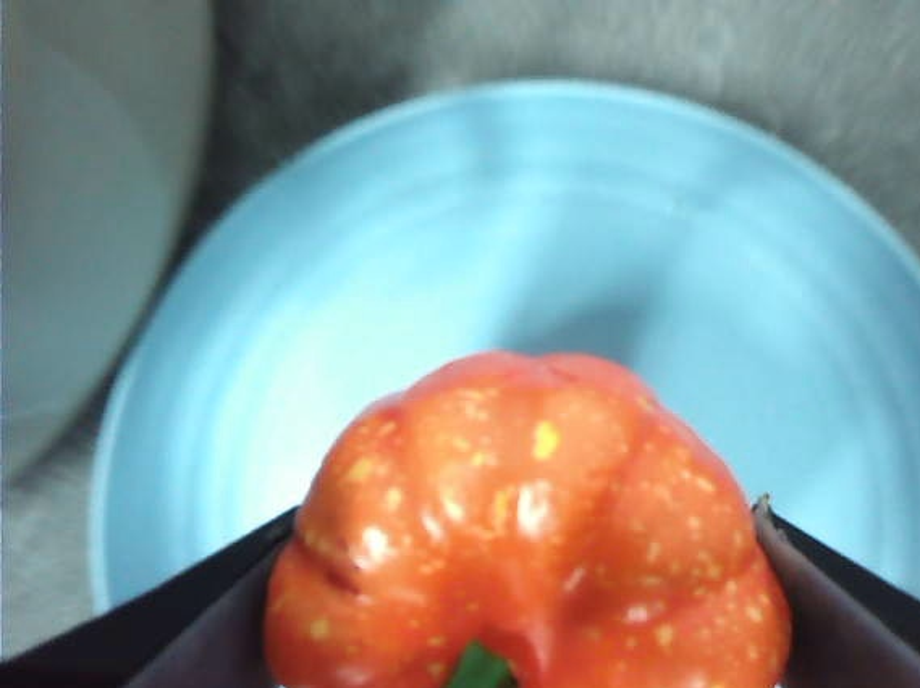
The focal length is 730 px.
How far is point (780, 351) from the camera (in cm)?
17.9
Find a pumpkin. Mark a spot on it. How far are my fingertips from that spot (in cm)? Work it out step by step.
Where the fingertips would meet: at (529, 525), depth ≈ 13.4 cm
Pumpkin: at (526, 566), depth ≈ 8.7 cm
Ahead = object depth − fingertip depth = 8.7 − 13.4 = -4.7 cm
Right of the fingertips ≈ 0.0 cm
Down from the fingertips ≈ -0.4 cm
Distance = √(ahead² + right² + down²) = √((-4.7)² + 0.0² + (-0.4)²) = 4.7 cm
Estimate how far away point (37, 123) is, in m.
0.12
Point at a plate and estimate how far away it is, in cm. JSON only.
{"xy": [776, 291], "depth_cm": 17.6}
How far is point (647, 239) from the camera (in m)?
0.18
